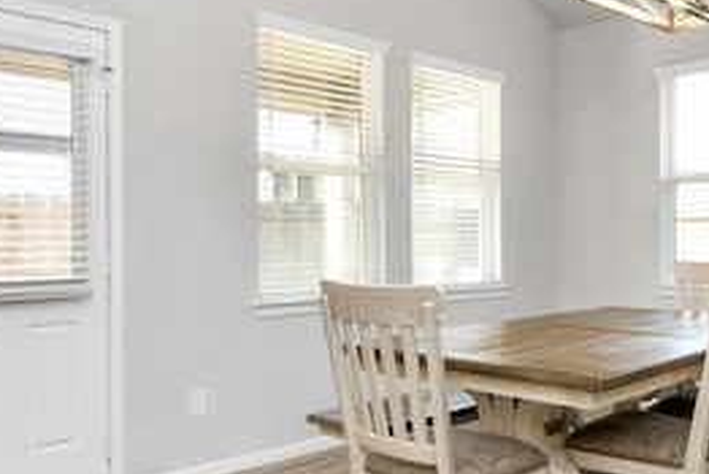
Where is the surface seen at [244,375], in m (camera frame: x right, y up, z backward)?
(-0.52, -0.67, -4.01)

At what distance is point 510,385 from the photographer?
237 cm

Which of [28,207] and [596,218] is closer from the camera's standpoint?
[28,207]

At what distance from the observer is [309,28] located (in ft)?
13.9

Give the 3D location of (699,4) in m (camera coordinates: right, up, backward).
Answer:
(1.35, 0.91, -3.06)

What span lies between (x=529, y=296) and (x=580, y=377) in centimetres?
346

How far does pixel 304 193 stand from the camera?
14.2ft

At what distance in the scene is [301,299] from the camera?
4.22 meters

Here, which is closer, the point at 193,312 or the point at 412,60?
the point at 193,312

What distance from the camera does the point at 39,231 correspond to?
11.1 feet

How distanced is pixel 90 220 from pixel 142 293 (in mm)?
393

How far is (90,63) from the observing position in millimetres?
3513

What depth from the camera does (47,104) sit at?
3.41m

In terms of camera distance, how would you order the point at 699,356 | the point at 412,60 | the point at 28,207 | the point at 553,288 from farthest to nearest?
1. the point at 553,288
2. the point at 412,60
3. the point at 28,207
4. the point at 699,356

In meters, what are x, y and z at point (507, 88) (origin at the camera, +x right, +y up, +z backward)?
(1.05, 1.01, -5.44)

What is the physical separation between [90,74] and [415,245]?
7.03 ft

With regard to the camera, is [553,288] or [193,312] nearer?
[193,312]

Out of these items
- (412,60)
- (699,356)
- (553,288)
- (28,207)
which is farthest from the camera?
(553,288)

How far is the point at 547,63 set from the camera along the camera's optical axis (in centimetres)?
576

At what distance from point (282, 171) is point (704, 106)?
278 cm

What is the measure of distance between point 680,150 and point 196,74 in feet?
10.4

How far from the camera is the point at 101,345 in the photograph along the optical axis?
11.6ft

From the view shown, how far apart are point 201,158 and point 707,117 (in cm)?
321
